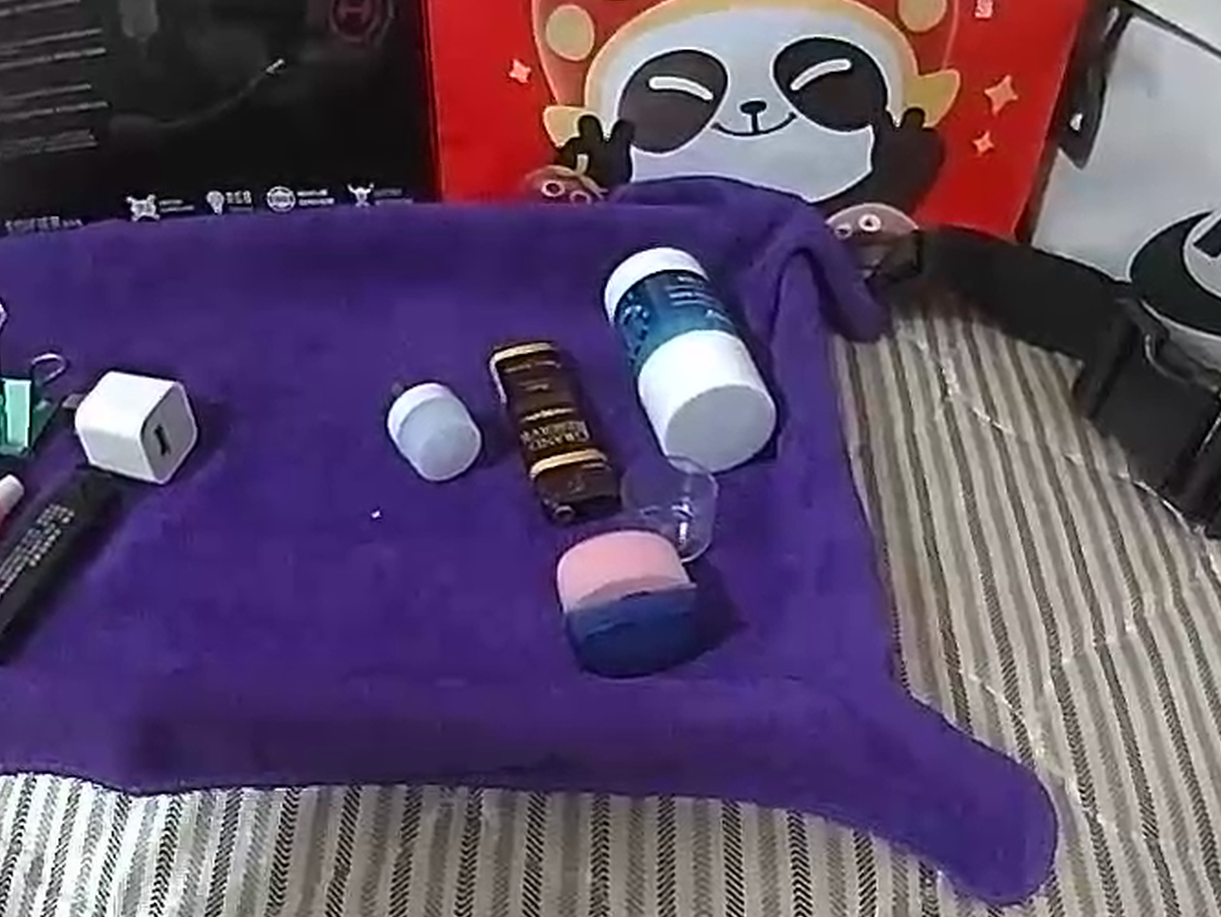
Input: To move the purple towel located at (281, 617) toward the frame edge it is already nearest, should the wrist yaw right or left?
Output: right
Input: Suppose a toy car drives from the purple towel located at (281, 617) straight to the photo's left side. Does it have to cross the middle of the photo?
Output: no
